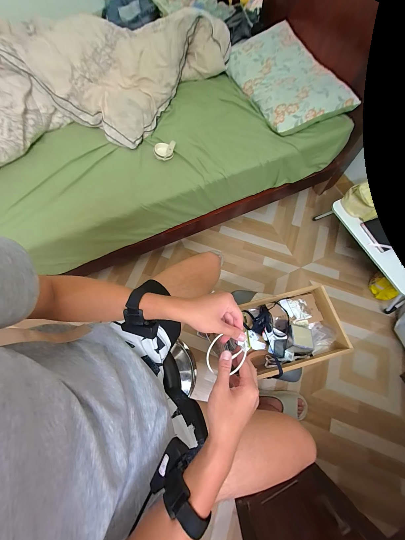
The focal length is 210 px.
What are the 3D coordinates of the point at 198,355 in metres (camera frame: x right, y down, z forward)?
(-0.023, 0.480, 1.165)

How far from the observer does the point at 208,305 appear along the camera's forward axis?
0.39m

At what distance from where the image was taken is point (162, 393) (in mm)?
438

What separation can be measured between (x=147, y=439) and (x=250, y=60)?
1597mm

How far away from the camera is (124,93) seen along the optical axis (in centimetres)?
92.0

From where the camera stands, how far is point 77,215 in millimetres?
859

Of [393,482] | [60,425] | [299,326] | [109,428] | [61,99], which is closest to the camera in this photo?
[60,425]

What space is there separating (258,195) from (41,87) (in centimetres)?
107.3

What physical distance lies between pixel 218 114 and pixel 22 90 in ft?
2.67

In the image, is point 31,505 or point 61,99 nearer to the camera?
point 31,505

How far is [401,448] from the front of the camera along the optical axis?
1018mm

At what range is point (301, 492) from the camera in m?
0.71

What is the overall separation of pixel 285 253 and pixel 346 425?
988mm

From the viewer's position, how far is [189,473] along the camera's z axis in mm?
300

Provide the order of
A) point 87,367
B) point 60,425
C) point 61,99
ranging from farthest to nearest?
point 61,99 → point 87,367 → point 60,425

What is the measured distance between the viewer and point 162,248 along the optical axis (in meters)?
1.40

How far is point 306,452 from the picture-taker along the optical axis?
0.48 meters

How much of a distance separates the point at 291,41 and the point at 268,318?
1.45m

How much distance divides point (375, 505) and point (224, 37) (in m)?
2.50

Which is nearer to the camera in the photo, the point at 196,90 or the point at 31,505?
the point at 31,505

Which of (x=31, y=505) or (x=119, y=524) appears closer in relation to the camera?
(x=31, y=505)

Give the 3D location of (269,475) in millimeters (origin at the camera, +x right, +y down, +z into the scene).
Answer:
(147, 447, 450)

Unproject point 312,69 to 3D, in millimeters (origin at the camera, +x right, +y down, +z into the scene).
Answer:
(549, -1000, 1029)
